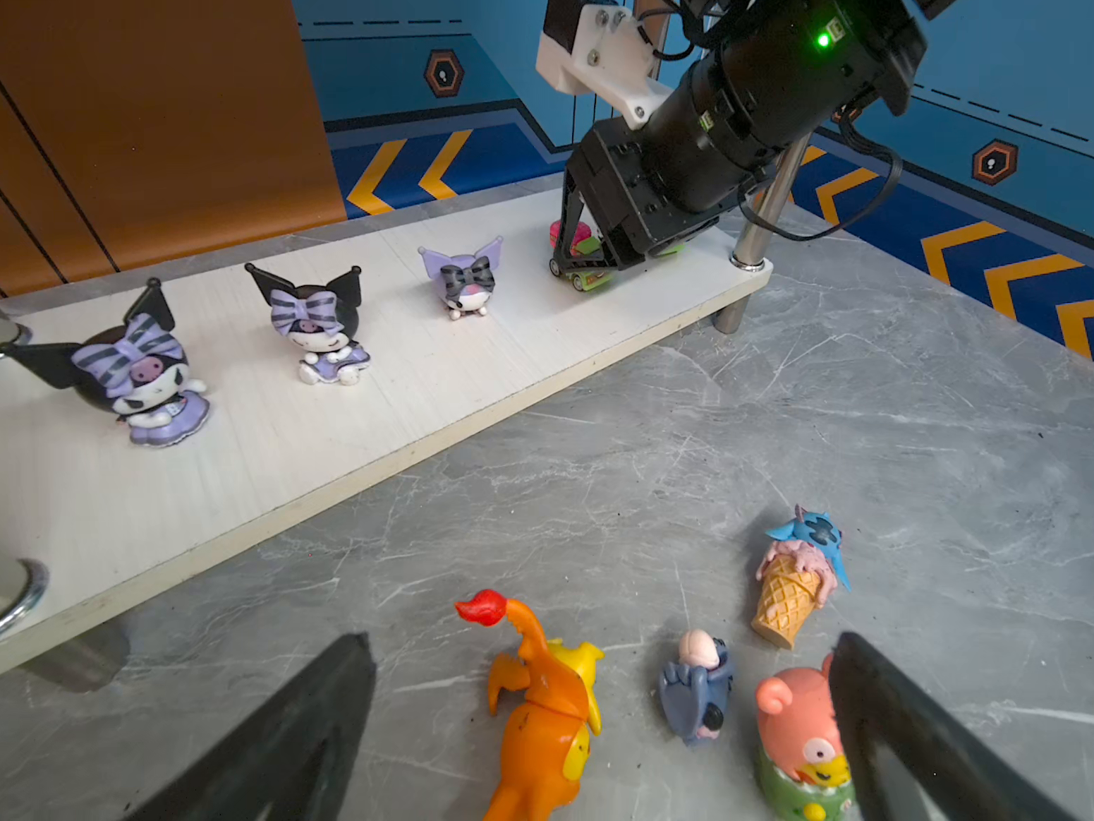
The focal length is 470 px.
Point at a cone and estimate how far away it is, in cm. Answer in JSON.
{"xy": [789, 586], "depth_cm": 25.6}
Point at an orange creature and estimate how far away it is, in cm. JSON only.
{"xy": [544, 745], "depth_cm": 19.0}
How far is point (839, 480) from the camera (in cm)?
34.6
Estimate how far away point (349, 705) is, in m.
0.086
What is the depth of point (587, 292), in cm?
35.2
